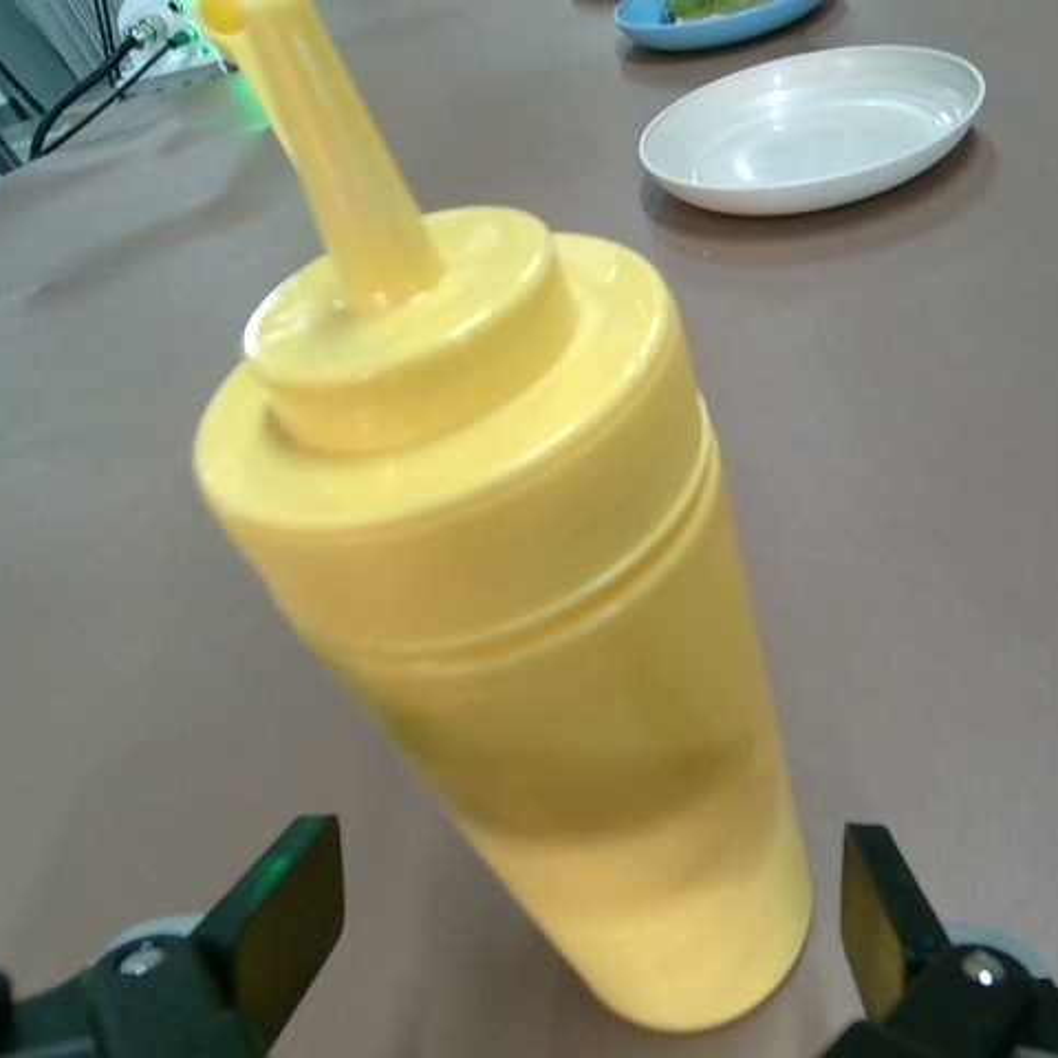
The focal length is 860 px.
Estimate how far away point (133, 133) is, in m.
0.935
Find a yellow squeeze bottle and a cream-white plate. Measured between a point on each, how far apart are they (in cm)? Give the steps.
Yellow squeeze bottle: pixel (457, 450), depth: about 8.9 cm
Cream-white plate: pixel (818, 131), depth: about 51.4 cm
Difference in the image plane: about 26.4 cm
Depth difference = 51.4 - 8.9 = 42.5 cm
Distance = sqrt(difference in the image plane^2 + depth difference^2) = sqrt(26.4^2 + 42.5^2) = 50.0 cm
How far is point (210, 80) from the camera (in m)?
1.045
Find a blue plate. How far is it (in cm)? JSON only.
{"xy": [686, 34], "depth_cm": 68.1}
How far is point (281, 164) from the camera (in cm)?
73.1
